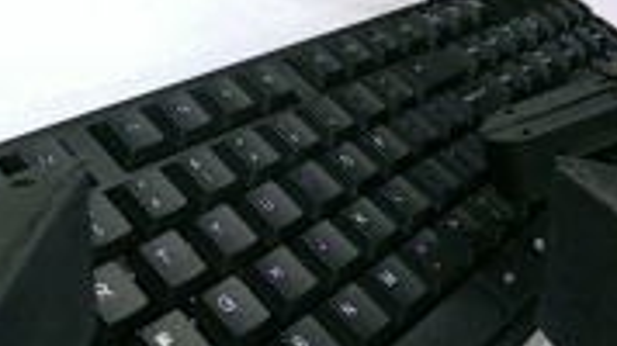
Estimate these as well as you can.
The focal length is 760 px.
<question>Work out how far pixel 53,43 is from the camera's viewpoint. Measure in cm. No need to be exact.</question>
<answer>26 cm</answer>
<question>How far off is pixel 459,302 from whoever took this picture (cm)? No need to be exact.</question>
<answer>22 cm</answer>
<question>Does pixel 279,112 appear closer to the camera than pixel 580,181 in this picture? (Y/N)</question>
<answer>N</answer>
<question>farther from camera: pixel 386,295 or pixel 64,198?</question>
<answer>pixel 386,295</answer>
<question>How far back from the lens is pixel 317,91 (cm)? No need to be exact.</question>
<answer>27 cm</answer>
